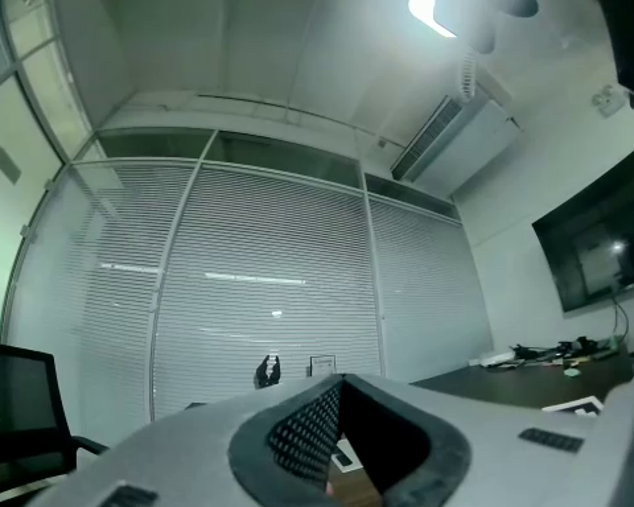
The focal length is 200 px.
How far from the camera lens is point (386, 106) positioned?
1883 millimetres

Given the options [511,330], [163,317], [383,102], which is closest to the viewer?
[163,317]

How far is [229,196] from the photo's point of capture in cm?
128.3

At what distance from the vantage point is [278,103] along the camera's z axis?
190.3 centimetres

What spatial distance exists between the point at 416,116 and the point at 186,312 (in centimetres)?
278.2

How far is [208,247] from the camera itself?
1100mm

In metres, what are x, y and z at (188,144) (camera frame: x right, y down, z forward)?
(-1.046, -0.889, 1.410)

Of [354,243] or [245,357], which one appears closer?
[245,357]

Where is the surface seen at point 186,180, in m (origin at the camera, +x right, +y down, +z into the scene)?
(-0.896, -0.513, 1.247)

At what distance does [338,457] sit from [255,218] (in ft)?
4.099

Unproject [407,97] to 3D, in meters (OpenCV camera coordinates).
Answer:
(0.908, -1.709, 1.735)

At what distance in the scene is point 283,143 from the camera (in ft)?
5.405

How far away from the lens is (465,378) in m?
0.864

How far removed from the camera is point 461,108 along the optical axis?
1.164 metres

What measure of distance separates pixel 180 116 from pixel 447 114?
2.299 meters

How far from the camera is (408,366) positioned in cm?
109.6

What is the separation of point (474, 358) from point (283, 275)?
167.8cm

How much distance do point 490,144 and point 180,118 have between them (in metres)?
2.818

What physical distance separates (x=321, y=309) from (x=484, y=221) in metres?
1.951

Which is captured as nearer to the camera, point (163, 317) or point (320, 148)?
point (163, 317)

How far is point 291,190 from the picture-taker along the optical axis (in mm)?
1442

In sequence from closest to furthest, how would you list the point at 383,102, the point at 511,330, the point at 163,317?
1. the point at 163,317
2. the point at 511,330
3. the point at 383,102

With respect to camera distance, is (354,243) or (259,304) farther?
(354,243)
